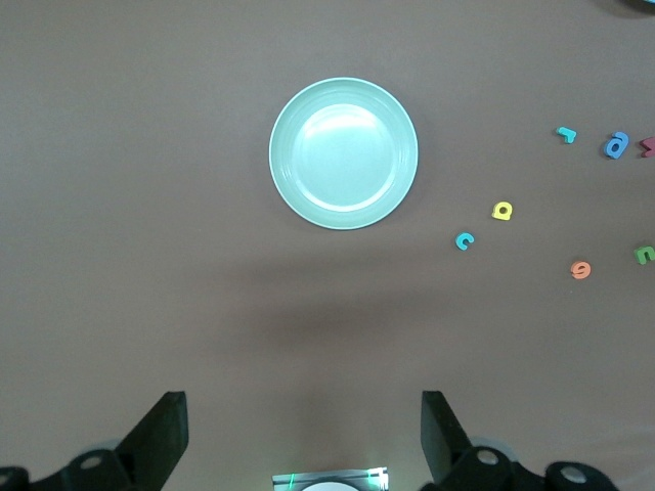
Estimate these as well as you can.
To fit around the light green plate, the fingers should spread 19 cm.
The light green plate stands 2 cm high.
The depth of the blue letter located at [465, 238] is 57 cm.
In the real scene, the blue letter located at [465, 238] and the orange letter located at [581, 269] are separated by 18 cm, point to point.
